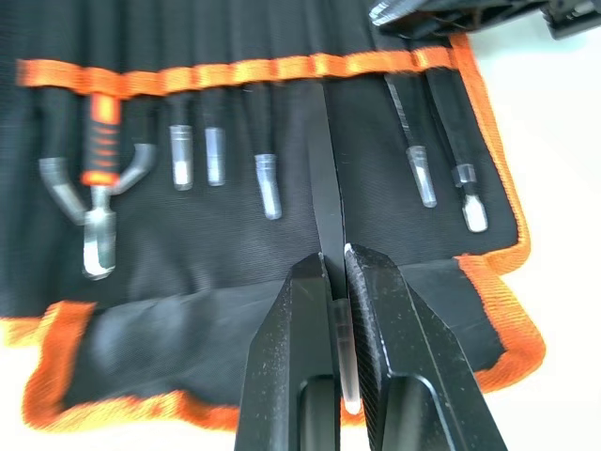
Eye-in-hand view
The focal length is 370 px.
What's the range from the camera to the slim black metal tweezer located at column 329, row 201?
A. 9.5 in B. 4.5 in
B
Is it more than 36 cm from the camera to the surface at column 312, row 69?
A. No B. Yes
A
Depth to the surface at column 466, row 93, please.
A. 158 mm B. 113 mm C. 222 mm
A
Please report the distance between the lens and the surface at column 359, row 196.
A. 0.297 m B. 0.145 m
B
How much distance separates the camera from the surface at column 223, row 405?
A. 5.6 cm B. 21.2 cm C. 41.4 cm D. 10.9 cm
D
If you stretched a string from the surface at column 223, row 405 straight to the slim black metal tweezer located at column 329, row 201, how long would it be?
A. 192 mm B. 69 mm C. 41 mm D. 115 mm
B
